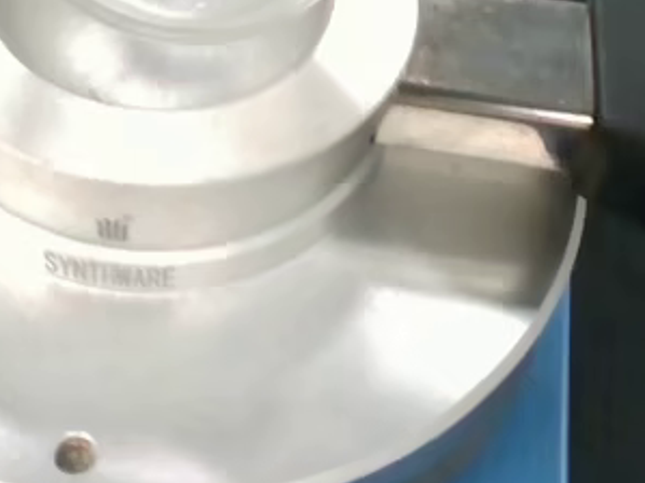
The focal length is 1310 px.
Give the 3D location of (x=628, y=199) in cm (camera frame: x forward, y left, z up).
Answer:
(20.1, -4.6, 0.6)

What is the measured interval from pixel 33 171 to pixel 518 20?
3.15 inches

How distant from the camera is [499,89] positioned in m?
0.198

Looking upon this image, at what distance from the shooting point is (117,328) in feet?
0.626

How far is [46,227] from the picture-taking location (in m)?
0.187

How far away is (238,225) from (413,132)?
0.034 metres

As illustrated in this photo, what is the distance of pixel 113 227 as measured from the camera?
18.3 centimetres

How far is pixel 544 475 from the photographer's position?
8.83 inches

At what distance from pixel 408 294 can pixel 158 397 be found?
1.64 inches

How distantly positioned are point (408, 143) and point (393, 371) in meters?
0.037

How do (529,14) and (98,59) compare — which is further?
(529,14)

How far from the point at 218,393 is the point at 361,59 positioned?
2.06 inches

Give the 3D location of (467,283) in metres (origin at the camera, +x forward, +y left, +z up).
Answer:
(0.204, -0.022, -0.006)

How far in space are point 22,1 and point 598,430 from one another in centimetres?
17.0

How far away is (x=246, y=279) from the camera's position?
0.647 ft

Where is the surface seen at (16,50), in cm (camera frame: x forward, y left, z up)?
(18.3, 4.3, 2.7)

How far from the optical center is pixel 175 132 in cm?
18.0

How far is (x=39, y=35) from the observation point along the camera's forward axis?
0.183 m

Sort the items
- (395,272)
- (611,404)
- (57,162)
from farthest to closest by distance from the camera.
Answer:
1. (611,404)
2. (395,272)
3. (57,162)

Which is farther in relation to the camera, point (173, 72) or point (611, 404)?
point (611, 404)

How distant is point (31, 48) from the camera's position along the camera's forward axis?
0.601ft

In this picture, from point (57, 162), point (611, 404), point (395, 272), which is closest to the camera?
point (57, 162)

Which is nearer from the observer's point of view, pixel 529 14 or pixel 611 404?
pixel 529 14
